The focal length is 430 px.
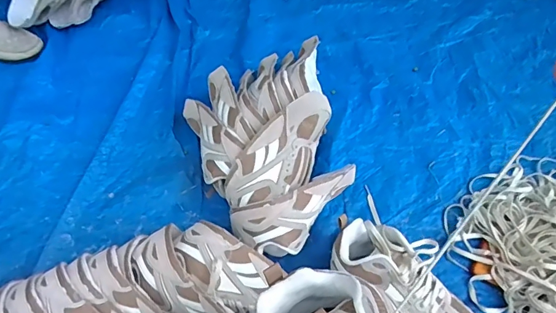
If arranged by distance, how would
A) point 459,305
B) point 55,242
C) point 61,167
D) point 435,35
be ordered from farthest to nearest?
point 435,35 > point 61,167 > point 55,242 > point 459,305

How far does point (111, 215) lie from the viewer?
32.13 inches

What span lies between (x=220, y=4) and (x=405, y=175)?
0.631 m

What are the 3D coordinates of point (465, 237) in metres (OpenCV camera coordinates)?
(0.318, 0.138, 0.737)

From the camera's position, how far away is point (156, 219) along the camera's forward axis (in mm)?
816

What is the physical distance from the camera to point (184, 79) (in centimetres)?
96.5

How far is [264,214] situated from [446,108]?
1.570 feet

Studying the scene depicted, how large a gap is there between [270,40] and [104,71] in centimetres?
39.1

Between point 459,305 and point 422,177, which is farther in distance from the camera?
point 422,177

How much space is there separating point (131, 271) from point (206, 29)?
2.102ft

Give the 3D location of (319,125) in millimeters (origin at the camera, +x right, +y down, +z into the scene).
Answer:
(68, -51, 708)

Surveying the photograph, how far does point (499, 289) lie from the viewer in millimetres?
703

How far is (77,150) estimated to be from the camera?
90.4 centimetres

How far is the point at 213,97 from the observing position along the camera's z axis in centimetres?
81.3

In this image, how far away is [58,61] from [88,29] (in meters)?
0.114

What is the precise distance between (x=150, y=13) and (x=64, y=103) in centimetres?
31.0

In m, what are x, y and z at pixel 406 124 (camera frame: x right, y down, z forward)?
(0.261, -0.066, 0.881)

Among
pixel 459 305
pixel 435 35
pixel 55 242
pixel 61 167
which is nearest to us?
pixel 459 305

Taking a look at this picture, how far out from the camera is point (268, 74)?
0.771 m

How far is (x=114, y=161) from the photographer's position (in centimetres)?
88.3

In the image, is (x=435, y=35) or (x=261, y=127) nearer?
(x=261, y=127)

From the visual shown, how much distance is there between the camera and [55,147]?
898mm
